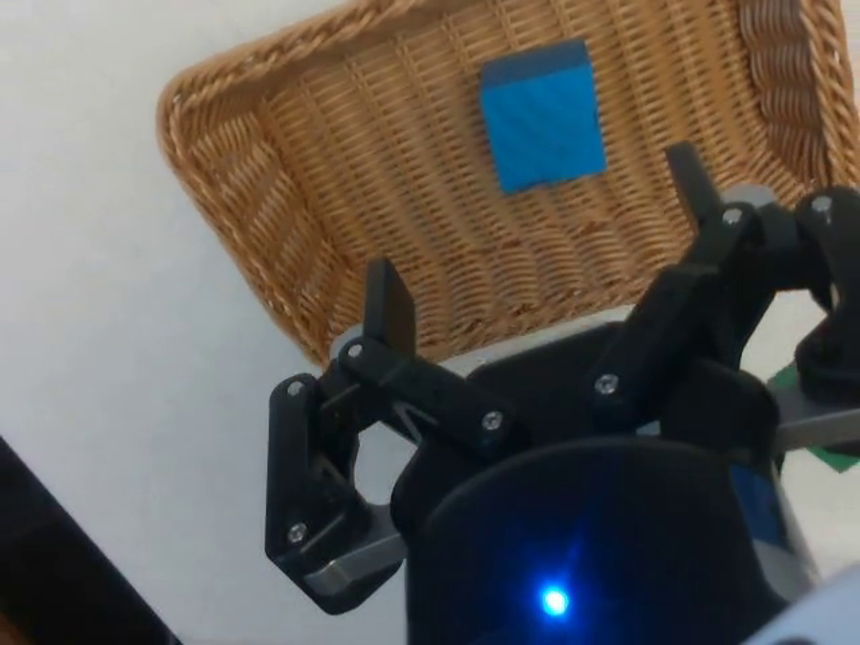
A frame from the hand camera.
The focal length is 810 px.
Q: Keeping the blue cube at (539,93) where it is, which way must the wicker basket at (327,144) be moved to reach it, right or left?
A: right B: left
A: A: right
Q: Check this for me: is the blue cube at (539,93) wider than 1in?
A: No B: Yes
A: B: Yes
